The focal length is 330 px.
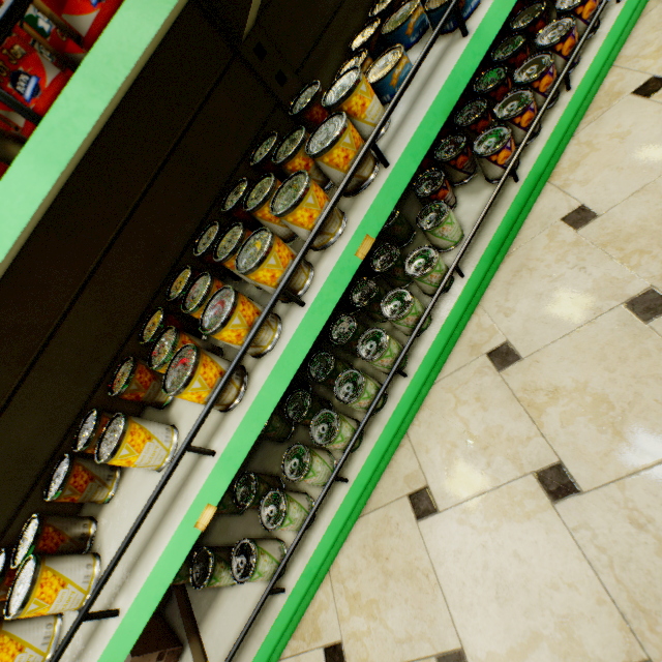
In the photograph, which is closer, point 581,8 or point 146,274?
point 146,274

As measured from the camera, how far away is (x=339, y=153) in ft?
2.88

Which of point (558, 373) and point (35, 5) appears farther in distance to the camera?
point (558, 373)

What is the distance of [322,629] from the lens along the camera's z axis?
1245mm

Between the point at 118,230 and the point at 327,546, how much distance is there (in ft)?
4.39

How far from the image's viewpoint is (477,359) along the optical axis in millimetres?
1309

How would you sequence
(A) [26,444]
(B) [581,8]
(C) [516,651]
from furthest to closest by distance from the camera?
(B) [581,8], (A) [26,444], (C) [516,651]

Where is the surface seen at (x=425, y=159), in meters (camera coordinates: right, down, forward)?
(0.45, -0.82, 1.59)

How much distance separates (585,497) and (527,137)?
1293mm

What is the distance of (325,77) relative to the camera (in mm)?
1330

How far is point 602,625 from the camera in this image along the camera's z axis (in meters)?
0.82

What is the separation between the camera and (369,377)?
4.25 feet

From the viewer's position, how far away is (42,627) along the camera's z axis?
963 millimetres

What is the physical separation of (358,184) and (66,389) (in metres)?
1.16

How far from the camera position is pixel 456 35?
1.00 m

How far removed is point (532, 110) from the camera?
1.31 metres

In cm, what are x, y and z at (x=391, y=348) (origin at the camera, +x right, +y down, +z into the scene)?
(23, 6, 124)

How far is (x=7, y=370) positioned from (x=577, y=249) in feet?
6.49

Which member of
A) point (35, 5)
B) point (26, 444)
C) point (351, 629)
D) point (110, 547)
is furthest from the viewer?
point (351, 629)

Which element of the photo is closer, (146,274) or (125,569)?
(125,569)

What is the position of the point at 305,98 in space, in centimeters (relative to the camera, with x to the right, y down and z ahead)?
(-9, -79, 113)

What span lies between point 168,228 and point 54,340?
1.68ft

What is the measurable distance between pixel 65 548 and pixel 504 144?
2071 mm
